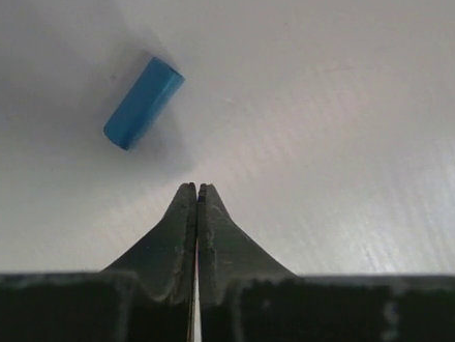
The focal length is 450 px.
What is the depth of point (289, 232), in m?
0.18
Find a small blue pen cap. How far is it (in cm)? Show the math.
Position in the image: (156, 86)
Opposite edges: (113, 142), (170, 66)
Span in the image = √((170 − 113)² + (142 − 66)²) = 95 px
Physical span ≈ 3.1 cm
Distance = focal length × physical span / span in the image = 450 × 3.1 / 95 = 14.7 cm
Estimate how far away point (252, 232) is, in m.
0.18
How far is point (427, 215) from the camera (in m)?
0.20
